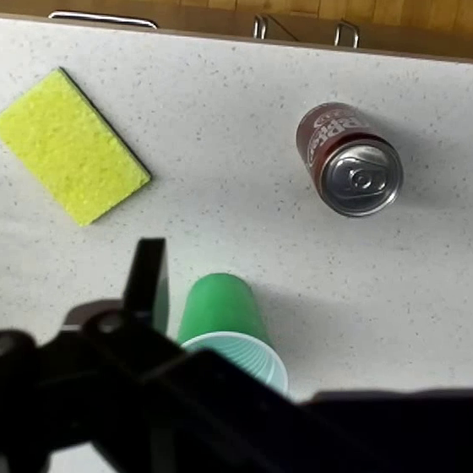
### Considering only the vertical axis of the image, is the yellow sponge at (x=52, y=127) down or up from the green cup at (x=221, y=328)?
up

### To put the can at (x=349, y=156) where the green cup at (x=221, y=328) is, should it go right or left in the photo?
left

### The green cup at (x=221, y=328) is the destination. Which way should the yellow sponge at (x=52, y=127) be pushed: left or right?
right

